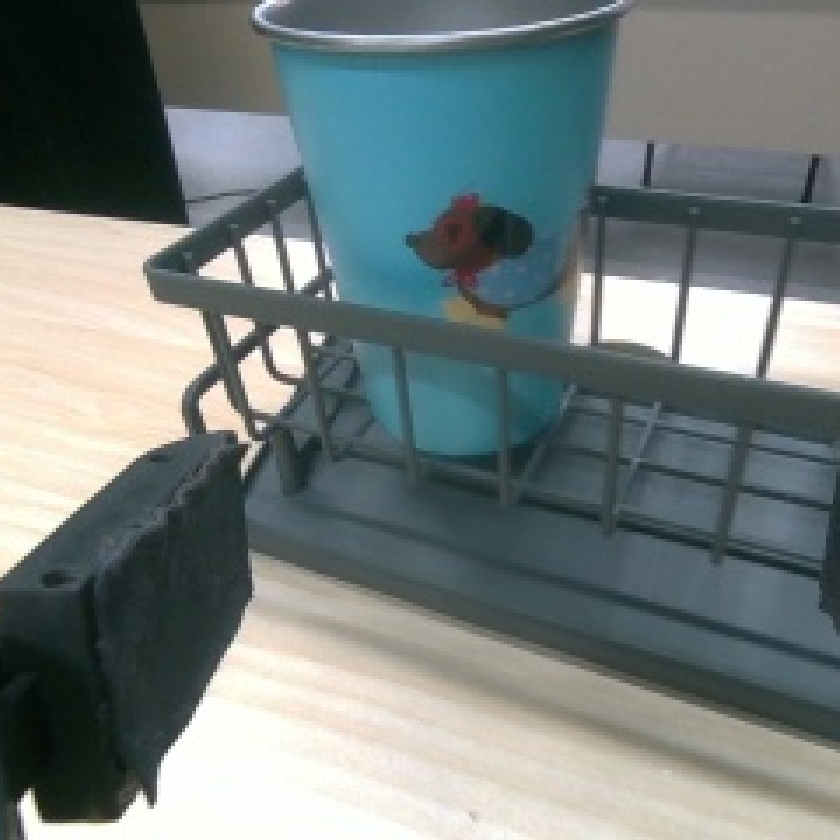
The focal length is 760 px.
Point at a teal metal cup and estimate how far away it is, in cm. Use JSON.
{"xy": [446, 92], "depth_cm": 14.9}
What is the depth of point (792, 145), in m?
1.37
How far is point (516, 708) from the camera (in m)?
0.21
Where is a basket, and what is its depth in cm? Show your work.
Location: (610, 586)
Opposite edges: (645, 678), (695, 197)
Span in the image = sqrt((695 - 645)^2 + (678 - 197)^2) = 484 px
True span: about 13.7 cm
Distance from the camera = focal length * true span / span in the image = 760 * 13.7 / 484 = 21.5 cm
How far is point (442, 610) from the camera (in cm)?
23.2
